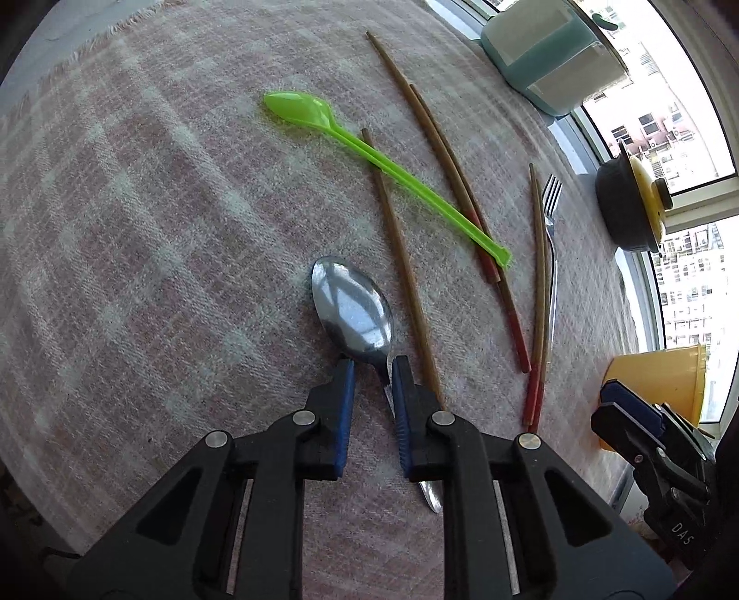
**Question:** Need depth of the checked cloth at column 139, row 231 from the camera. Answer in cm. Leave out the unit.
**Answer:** 9.3

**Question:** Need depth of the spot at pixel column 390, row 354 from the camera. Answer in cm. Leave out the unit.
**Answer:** 13.5

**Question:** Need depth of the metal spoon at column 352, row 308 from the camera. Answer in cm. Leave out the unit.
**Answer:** 12.0

